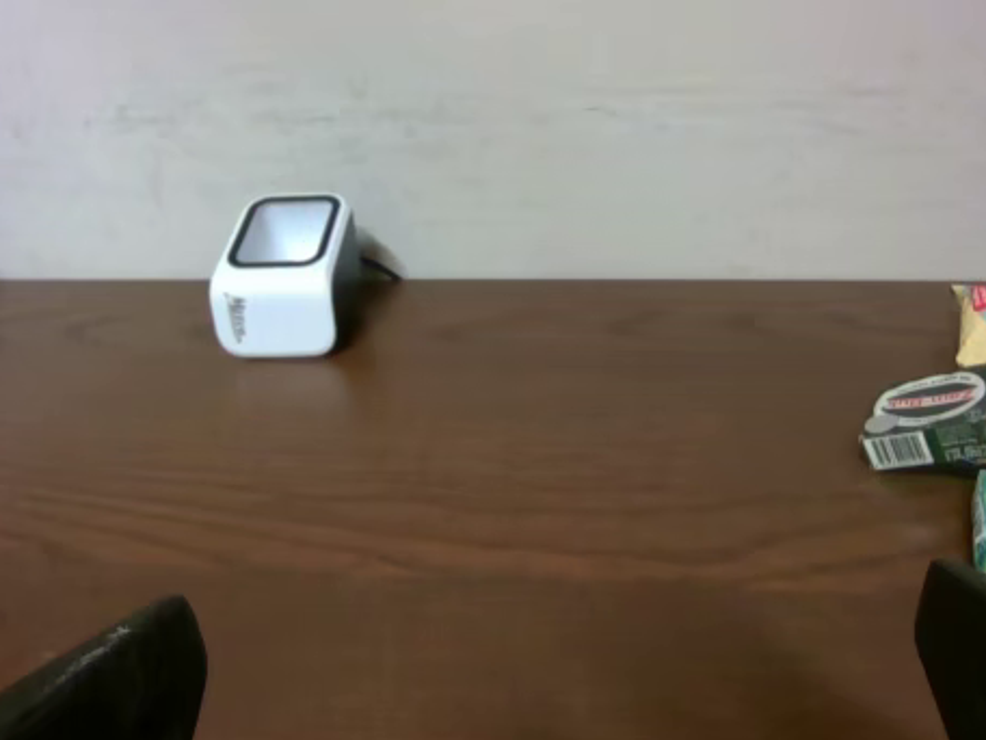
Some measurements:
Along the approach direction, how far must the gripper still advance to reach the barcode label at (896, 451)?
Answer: About 0.245 m, forward only.
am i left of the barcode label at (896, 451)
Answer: Yes.
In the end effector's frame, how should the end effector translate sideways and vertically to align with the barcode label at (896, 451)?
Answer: The gripper should go 0.182 m to the right and 0.110 m down.
